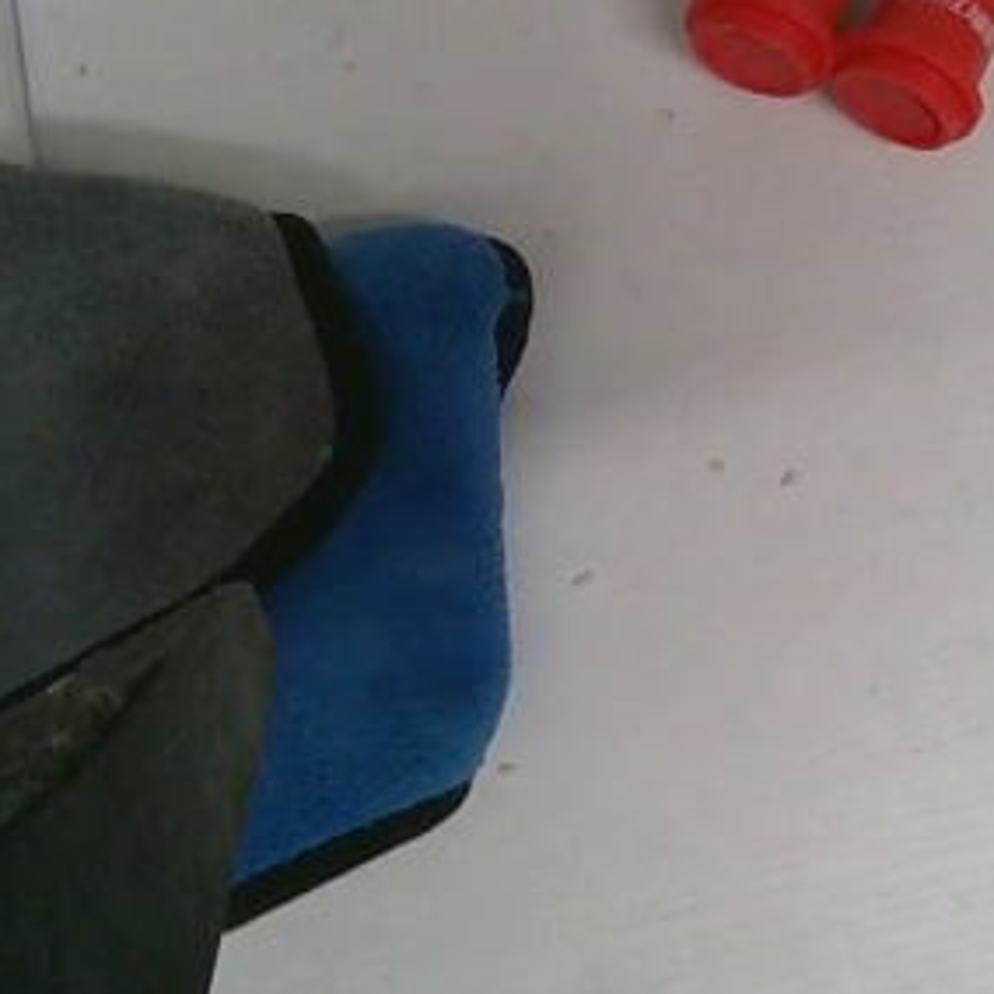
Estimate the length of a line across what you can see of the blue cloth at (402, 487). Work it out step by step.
Actual size ≈ 14.0 cm
Opposite edges: (365, 858), (430, 224)
Apparent size = √((430 − 365)² + (858 − 224)²) = 637 px
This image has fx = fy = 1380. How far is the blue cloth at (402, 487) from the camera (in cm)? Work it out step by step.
Depth = focal length × actual size ÷ apparent size = 1380 × 14.0 ÷ 637 = 30.3 cm
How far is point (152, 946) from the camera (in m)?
0.12
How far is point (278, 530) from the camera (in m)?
0.29
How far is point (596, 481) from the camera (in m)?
0.33
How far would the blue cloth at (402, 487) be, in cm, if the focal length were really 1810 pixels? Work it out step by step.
Depth = focal length × actual size ÷ apparent size = 1810 × 14.0 ÷ 637 = 39.8 cm
